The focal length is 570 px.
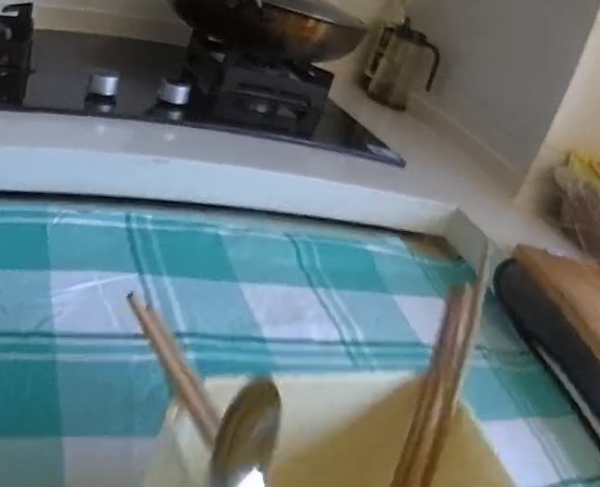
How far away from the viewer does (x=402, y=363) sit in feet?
1.69

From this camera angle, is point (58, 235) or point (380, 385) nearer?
point (380, 385)

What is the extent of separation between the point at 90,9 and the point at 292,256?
696mm

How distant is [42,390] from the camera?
337mm

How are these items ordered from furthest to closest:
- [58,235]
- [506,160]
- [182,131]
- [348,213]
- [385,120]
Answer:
[385,120], [506,160], [348,213], [182,131], [58,235]

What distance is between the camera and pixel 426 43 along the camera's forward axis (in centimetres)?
111.6

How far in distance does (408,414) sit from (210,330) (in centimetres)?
21.4

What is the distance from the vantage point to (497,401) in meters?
0.53

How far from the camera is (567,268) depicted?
27.39 inches

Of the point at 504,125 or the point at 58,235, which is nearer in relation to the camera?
the point at 58,235

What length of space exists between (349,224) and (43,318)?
0.42 m

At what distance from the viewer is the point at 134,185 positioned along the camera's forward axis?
1.851 feet

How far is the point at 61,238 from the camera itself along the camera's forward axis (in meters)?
0.48

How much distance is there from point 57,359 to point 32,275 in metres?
0.10

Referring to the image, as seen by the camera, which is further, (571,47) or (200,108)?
(571,47)

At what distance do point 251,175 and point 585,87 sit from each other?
0.64m

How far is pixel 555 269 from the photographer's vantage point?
0.67 metres

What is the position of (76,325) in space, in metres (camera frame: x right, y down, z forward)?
(-0.165, 0.059, 0.400)

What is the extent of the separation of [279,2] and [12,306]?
20.72 inches

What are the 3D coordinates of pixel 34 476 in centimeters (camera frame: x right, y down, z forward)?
(-14.9, 13.1, 28.1)

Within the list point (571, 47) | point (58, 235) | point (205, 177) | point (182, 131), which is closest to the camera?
point (58, 235)

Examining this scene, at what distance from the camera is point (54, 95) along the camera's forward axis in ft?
2.04

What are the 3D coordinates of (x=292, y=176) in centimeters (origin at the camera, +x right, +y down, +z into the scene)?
(-0.7, -7.4, 64.0)
